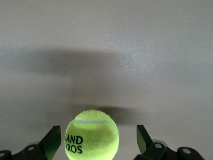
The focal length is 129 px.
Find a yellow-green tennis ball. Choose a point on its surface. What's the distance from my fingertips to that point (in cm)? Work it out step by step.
Where the fingertips would meet: pixel (98, 127), depth ≈ 16.4 cm
Yellow-green tennis ball: pixel (91, 135), depth ≈ 13.3 cm
Ahead = object depth - fingertip depth = 13.3 - 16.4 = -3.1 cm
Right of the fingertips ≈ -0.5 cm
Down from the fingertips ≈ -0.3 cm
Total distance = √(ahead² + right² + down²) = √((-3.1)² + (-0.5)² + (-0.3)²) = 3.2 cm
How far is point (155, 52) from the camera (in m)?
0.18
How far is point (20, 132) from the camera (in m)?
0.19
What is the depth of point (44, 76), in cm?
17.5
